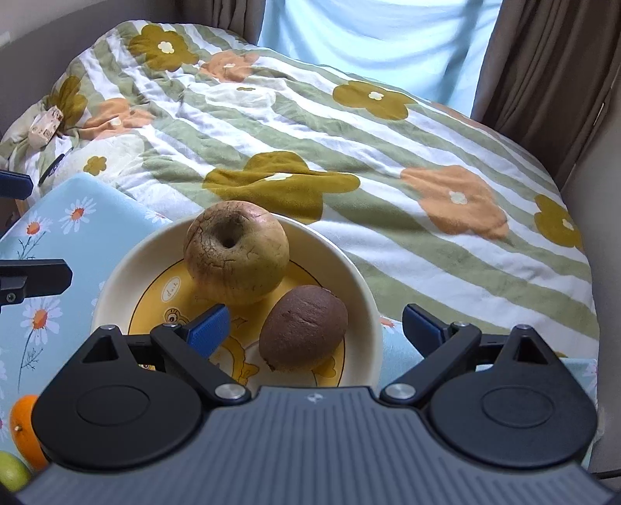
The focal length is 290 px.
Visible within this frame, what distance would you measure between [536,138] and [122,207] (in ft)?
4.583

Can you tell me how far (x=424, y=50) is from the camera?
3.433ft

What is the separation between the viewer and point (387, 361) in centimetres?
20.0

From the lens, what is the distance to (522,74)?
2.615ft

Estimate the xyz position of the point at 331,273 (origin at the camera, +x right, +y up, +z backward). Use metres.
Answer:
(0.013, -0.026, -0.214)

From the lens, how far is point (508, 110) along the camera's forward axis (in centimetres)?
94.1

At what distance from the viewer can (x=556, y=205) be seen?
0.676m

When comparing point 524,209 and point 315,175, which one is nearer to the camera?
point 315,175

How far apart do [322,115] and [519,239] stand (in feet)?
2.032

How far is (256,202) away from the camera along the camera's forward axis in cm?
52.2

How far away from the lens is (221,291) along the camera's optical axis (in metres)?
0.170

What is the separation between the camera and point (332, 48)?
119.8 cm

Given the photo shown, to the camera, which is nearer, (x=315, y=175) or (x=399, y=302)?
(x=399, y=302)

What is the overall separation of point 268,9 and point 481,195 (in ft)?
4.491

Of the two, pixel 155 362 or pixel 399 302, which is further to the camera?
pixel 399 302

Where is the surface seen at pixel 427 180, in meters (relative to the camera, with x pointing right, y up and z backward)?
(0.270, 0.137, -0.642)

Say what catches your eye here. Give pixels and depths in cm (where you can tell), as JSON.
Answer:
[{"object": "blue daisy cloth", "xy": [50, 248]}, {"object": "wrinkled brownish apple", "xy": [237, 252], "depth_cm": 17.1}, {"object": "dark brown kiwi-like fruit", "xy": [303, 328], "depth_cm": 17.0}, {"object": "cream bowl", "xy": [361, 295], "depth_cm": 19.5}]

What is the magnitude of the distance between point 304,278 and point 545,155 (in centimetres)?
129.6
